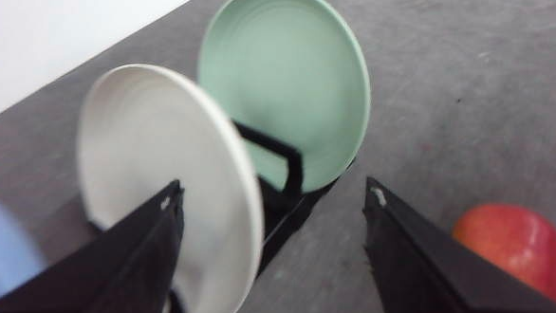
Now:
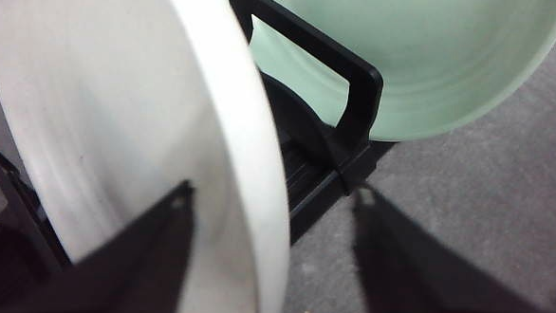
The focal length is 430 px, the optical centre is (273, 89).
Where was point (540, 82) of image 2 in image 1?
[400, 149]
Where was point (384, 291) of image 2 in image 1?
on the gripper
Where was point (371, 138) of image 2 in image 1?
[303, 190]
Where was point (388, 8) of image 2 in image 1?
[301, 117]
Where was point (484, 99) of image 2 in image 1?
[351, 154]
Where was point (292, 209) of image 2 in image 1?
[265, 238]
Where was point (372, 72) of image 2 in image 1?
[295, 150]
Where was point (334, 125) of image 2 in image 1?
[283, 188]
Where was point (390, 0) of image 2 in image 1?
[301, 113]
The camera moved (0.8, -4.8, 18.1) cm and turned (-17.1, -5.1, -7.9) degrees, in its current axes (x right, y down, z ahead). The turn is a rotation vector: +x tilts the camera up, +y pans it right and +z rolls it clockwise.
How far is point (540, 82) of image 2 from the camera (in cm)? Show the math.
Same point in image 1: (400, 149)
Lens distortion: small
Without the rotation = (400, 149) rotated by (17.1, 5.1, 7.9) degrees = (442, 40)
Shift in x = 442 − 540 = -98 px
Pixels from centre = 442 − 273 = 169 px
Depth = (focal length × move right − pixels from centre × move ahead) ÷ shift = (430 × 0.8 − 169 × 18.1) ÷ (-98) = (344 − 3058.9) ÷ (-98) = -2714.9 ÷ (-98) = 27.7 cm
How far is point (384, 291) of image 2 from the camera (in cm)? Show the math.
Same point in image 1: it moves with the camera, so can't triangulate
Depth ≈ 9.7 cm
